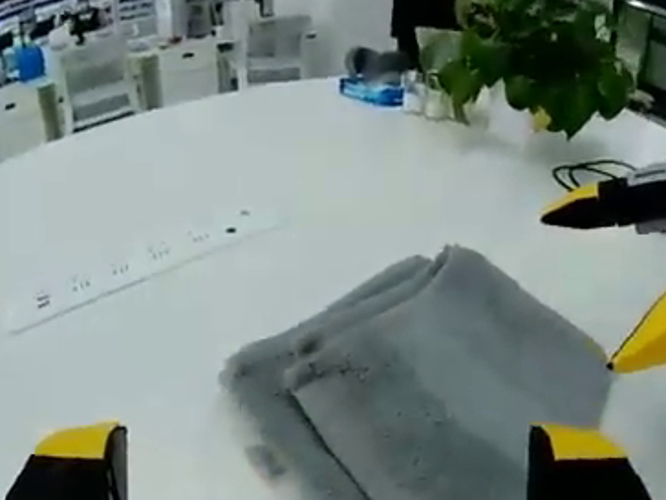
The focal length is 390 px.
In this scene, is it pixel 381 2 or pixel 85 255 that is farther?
pixel 381 2

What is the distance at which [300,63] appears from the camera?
8.450 ft

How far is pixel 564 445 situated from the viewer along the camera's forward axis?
82 millimetres

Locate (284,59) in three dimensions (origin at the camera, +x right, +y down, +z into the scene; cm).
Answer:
(-34.9, -134.5, 250.7)

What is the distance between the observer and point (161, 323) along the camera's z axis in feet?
0.91

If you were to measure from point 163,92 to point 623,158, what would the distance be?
2.51 meters

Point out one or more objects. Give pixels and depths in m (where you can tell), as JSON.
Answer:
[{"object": "grey towel", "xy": [416, 392], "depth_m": 0.200}, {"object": "potted green plant", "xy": [540, 39], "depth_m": 0.460}, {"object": "white power strip", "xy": [138, 264], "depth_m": 0.334}, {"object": "white table", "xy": [46, 378], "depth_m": 0.220}, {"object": "black cable", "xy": [604, 169]}]

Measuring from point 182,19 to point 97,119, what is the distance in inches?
51.40

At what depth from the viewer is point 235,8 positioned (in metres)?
2.66

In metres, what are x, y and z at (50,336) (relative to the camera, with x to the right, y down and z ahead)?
(-0.236, 0.070, 0.255)

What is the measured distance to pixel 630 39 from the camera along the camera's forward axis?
167.86 inches

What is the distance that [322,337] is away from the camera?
227 mm

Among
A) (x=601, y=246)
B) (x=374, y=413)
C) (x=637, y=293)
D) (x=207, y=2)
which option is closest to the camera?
(x=374, y=413)

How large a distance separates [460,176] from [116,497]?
513mm

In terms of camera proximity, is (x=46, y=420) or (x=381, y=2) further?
(x=381, y=2)

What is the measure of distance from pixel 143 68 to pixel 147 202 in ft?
7.32

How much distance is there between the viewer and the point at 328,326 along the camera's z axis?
236 mm

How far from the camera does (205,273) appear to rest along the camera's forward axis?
1.073 feet
